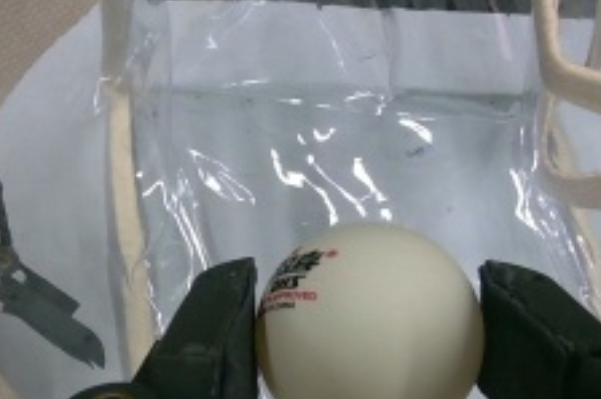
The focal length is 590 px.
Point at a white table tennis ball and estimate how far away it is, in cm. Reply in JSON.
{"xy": [371, 325], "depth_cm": 8.3}
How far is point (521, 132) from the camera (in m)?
0.339
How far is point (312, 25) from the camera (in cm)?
32.6
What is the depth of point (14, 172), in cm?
26.6
